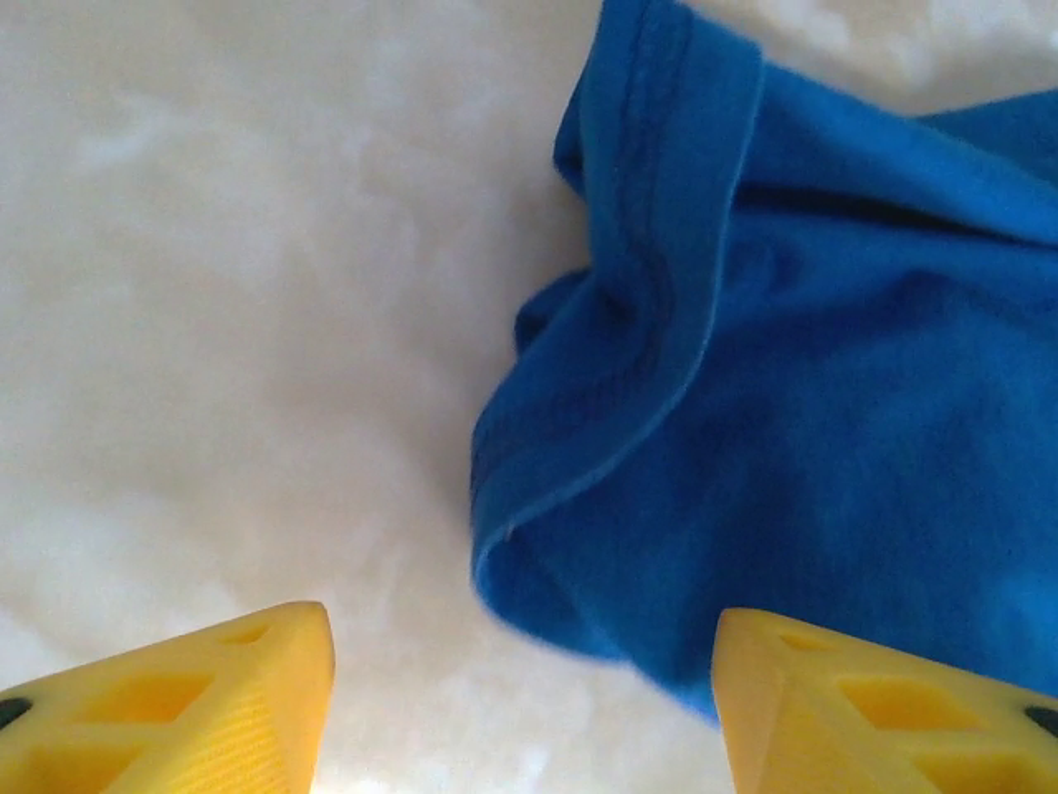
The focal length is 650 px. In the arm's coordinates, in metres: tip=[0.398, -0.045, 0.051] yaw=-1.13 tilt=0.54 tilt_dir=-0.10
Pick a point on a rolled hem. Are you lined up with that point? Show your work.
Rolled hem: at (662, 315)
Where the gripper would land: (488, 598)
Gap right in the picture: about 0.021 m
Gap up in the picture: about 0.047 m
Picture right, in the arm's axes = (cos(yaw), sin(yaw)) = (cos(-1.13), sin(-1.13)) = (0.427, -0.904)
Picture up, in the arm's axes = (-sin(yaw), cos(yaw)) = (0.904, 0.427)
Move = gap right * picture right + gap up * picture up = 0.021 * (0.427, -0.904) + 0.047 * (0.904, 0.427) = (0.051, 0.001) m
Target = tip + move = (0.398, -0.045) + (0.051, 0.001) = (0.449, -0.044) m
Distance to move = sqrt(0.051^2 + 0.001^2) = 0.051 m
Lined up (within 0.02 m)? 0.051 >= 0.02, so no
